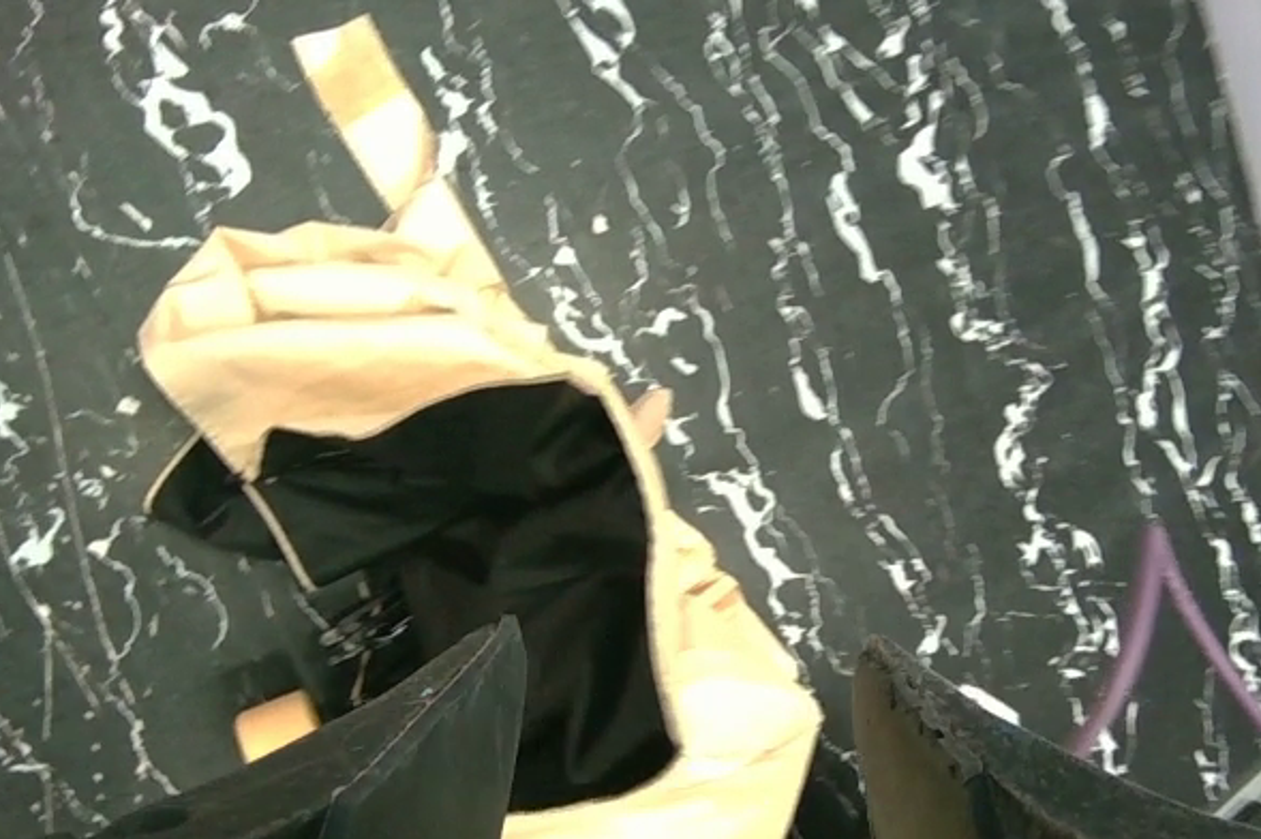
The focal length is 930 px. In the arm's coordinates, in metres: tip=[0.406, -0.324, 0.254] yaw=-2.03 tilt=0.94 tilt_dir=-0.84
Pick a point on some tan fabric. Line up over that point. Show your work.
Tan fabric: at (324, 326)
Going straight down, the gripper lands at: (445, 560)
Offset right in the image ≈ -0.039 m
Offset up in the image ≈ 0.076 m
Image right, in the arm's axes = (cos(yaw), sin(yaw)) = (cos(-2.03), sin(-2.03)) = (-0.443, -0.896)
Image up, in the arm's axes = (-sin(yaw), cos(yaw)) = (0.896, -0.443)
Move = offset right × image right + offset up × image up = -0.039 × (-0.443, -0.896) + 0.076 × (0.896, -0.443) = (0.085, 0.001) m
New position = tip + move = (0.406, -0.324) + (0.085, 0.001) = (0.491, -0.323) m
Length of the move = √(0.085² + 0.001²) = 0.085 m
Lined up already (within 0.02 m)? 0.085 ≥ 0.02, so no
